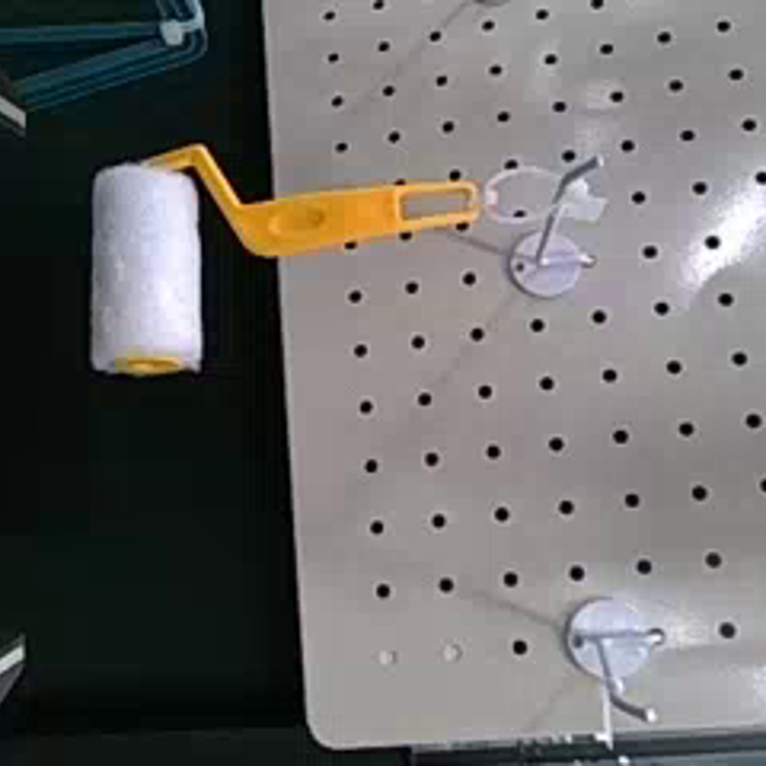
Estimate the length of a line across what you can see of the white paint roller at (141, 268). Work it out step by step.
Actual size ~ 4.2 cm
Opposite edges: (92, 268), (201, 270)
Size in pixels = sqrt((201 - 92)**2 + (270 - 268)**2) = 109 px
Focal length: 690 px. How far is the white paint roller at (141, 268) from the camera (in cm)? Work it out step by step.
Depth = focal length * actual size / size in pixels = 690 * 4.2 / 109 = 26.6 cm
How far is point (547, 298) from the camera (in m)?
0.336
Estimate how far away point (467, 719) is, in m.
0.298
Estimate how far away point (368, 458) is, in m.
0.333
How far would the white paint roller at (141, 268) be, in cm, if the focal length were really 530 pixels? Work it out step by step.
Depth = focal length * actual size / size in pixels = 530 * 4.2 / 109 = 20.4 cm
